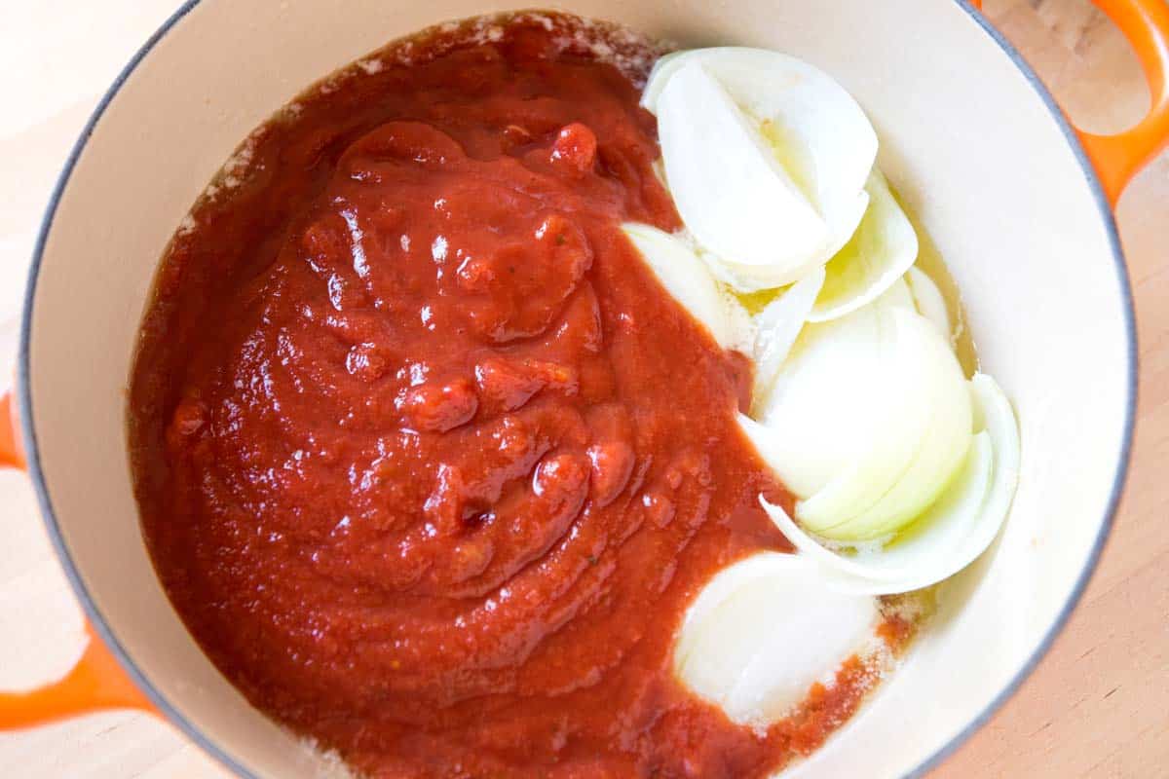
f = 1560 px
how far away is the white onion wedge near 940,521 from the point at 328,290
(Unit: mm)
They're about 171 millimeters apart.
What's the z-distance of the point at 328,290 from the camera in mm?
Approximately 401 millimeters.
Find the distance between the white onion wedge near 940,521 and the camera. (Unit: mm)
Depth: 411 millimeters.
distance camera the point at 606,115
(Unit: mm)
Looks like 430 millimeters.
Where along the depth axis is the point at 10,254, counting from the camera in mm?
Close to 418 millimeters.
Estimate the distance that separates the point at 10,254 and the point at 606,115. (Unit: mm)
It comes to 165 millimeters.
